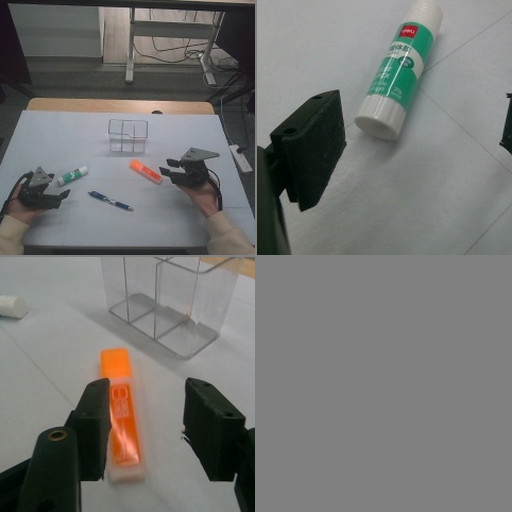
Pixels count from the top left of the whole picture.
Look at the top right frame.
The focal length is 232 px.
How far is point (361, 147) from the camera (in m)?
0.133
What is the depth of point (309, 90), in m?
0.152
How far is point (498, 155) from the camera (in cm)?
12.9
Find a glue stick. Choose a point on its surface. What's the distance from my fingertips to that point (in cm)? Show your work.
Where the fingertips would meet: pixel (419, 117), depth: about 10.8 cm
Glue stick: pixel (398, 72), depth: about 12.7 cm
Forward = object depth - fingertip depth = 12.7 - 10.8 = 1.9 cm
Right of the fingertips: about -1.0 cm
Down from the fingertips: about -2.5 cm
Distance = sqrt(forward^2 + right^2 + down^2) = sqrt(1.9^2 + (-1.0)^2 + (-2.5)^2) = 3.3 cm
